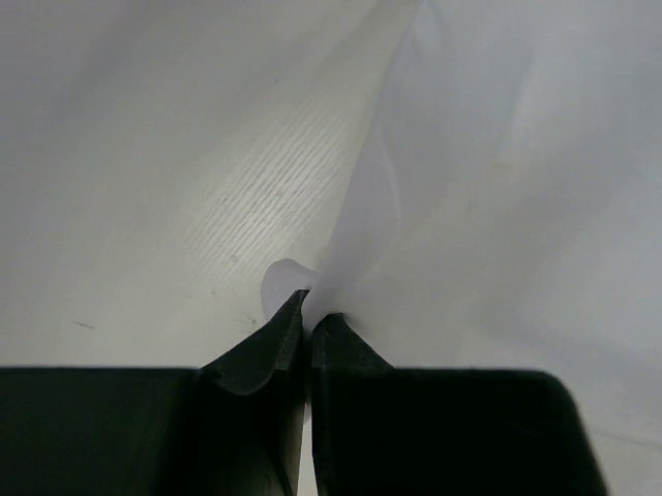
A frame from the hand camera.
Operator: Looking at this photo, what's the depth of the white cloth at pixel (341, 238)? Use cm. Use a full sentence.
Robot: The depth of the white cloth at pixel (341, 238) is 27.0 cm.
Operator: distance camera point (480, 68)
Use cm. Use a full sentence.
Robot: The depth of point (480, 68) is 24.3 cm.
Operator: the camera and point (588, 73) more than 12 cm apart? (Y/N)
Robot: Y.
